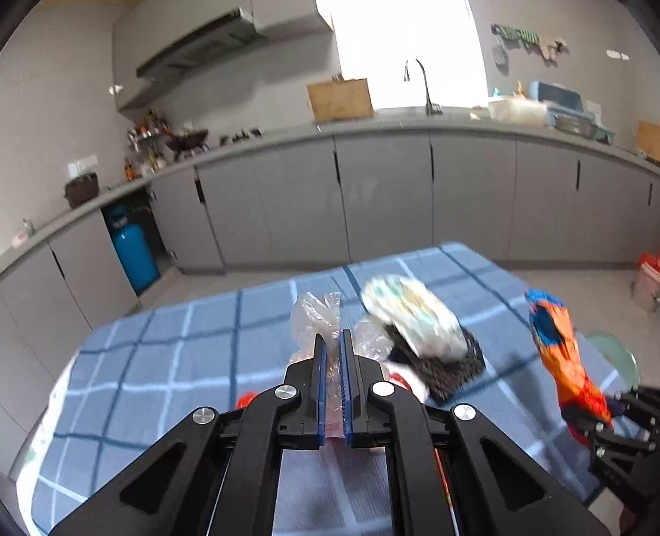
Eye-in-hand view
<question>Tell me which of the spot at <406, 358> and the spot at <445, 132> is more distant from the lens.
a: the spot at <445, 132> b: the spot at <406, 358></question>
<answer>a</answer>
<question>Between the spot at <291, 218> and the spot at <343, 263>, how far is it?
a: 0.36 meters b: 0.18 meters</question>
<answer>a</answer>
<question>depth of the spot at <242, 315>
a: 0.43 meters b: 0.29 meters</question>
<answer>a</answer>
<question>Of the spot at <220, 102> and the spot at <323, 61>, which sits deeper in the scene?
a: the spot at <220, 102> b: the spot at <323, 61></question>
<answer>a</answer>
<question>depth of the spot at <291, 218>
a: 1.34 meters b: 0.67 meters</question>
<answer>a</answer>
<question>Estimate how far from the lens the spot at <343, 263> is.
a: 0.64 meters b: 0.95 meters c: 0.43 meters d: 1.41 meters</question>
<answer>d</answer>
